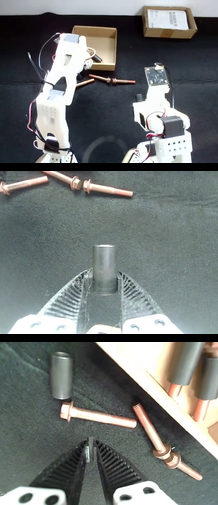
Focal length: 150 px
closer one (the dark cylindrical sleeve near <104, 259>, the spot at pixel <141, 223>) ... dark cylindrical sleeve near <104, 259>
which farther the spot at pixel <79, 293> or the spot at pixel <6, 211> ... spot at pixel <6, 211>
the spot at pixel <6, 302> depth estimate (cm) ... 23.9
